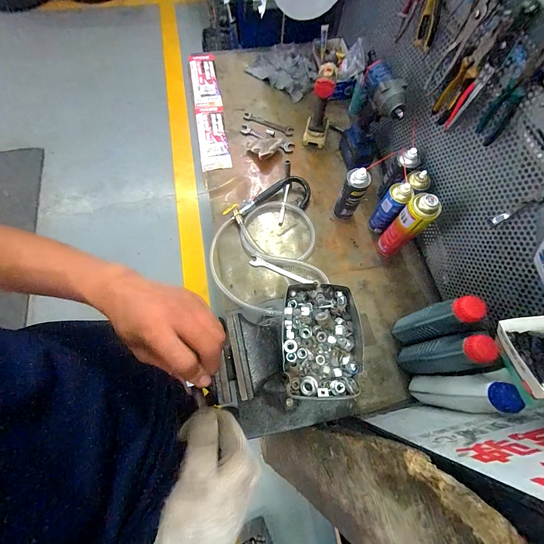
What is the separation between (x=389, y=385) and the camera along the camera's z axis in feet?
2.242

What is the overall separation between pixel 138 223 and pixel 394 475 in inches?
70.03

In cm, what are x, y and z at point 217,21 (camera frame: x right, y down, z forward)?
(-41.0, -189.4, 207.3)

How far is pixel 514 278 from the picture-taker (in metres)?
0.554

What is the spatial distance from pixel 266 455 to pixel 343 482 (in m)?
0.821

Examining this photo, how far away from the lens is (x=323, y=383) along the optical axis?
468 millimetres

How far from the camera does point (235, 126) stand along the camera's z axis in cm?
99.2

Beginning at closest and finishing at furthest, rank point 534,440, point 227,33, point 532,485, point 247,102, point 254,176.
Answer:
1. point 532,485
2. point 534,440
3. point 254,176
4. point 247,102
5. point 227,33

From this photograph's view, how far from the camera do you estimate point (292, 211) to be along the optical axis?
860mm

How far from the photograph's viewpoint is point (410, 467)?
1.118 feet

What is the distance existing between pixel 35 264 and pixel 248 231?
0.562 metres

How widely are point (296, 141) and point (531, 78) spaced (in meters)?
0.631

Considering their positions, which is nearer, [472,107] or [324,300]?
[324,300]

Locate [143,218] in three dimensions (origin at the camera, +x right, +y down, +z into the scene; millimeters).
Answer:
(-805, -337, 1717)

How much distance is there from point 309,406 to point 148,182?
1780 millimetres

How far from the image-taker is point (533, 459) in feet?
0.991

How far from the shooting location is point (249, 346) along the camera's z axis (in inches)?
19.77

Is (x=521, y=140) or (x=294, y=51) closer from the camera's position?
(x=521, y=140)

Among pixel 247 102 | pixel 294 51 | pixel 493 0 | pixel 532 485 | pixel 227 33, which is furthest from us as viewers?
pixel 227 33

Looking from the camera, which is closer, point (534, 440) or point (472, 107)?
point (534, 440)

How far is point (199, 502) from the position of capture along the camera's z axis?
222 mm

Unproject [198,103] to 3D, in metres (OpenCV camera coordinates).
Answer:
(-0.276, -0.635, 1.032)

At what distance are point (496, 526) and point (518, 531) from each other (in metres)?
0.019
